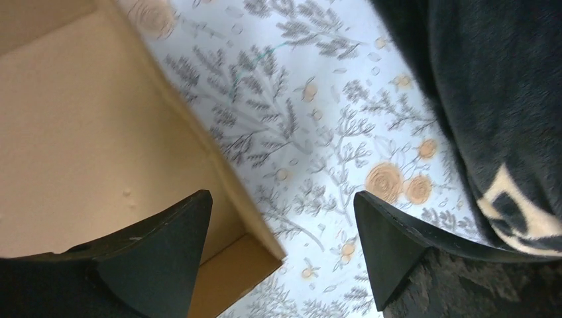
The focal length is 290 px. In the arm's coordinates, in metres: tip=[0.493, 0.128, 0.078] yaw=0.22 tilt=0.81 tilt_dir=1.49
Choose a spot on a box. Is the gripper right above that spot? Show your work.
Box: at (110, 152)
Spot straight below the gripper: (254, 175)
Gap right in the image: about -0.097 m
Gap up in the image: about 0.021 m
Image right, in the arm's axes = (cos(yaw), sin(yaw)) = (cos(0.22), sin(0.22)) = (0.976, 0.218)
Image up, in the arm's axes = (-sin(yaw), cos(yaw)) = (-0.218, 0.976)
Move = gap right * image right + gap up * image up = -0.097 * (0.976, 0.218) + 0.021 * (-0.218, 0.976) = (-0.099, -0.001) m
Target = tip + move = (0.493, 0.128) + (-0.099, -0.001) = (0.394, 0.127) m
Distance to move = sqrt((-0.099)^2 + (-0.001)^2) = 0.099 m
Lined up (within 0.02 m)? 0.099 >= 0.02, so no
